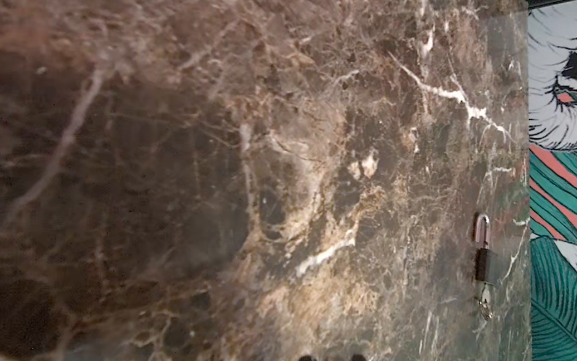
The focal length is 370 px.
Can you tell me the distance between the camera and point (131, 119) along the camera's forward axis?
105 millimetres

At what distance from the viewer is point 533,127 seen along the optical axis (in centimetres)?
56.7

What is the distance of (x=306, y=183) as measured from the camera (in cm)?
15.6

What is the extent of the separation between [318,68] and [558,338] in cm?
67.7

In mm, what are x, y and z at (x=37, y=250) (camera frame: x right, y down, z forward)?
(-54, 14, 92)

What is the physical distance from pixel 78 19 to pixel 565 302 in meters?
0.726

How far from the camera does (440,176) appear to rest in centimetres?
26.4

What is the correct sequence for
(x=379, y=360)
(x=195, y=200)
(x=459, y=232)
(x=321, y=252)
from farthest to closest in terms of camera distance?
(x=459, y=232), (x=379, y=360), (x=321, y=252), (x=195, y=200)

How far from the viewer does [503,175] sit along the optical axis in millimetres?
401

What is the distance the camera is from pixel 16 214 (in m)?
0.089

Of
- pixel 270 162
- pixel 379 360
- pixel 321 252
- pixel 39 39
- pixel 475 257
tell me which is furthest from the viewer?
pixel 475 257

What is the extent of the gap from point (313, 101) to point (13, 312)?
112 mm

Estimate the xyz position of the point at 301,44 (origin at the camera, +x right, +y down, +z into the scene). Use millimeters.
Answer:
(6, -52, 151)

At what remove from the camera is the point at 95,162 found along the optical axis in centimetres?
10.0

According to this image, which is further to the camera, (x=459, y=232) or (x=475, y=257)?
(x=475, y=257)

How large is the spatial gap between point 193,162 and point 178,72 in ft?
0.082

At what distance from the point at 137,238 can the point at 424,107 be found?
19.4cm

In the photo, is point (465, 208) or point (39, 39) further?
point (465, 208)

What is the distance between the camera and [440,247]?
0.870 ft

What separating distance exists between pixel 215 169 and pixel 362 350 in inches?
4.90

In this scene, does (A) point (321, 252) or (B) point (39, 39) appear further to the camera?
(A) point (321, 252)

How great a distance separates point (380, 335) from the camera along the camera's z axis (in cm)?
20.5

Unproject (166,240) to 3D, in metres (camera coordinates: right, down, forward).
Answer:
(-0.034, 0.016, 0.114)
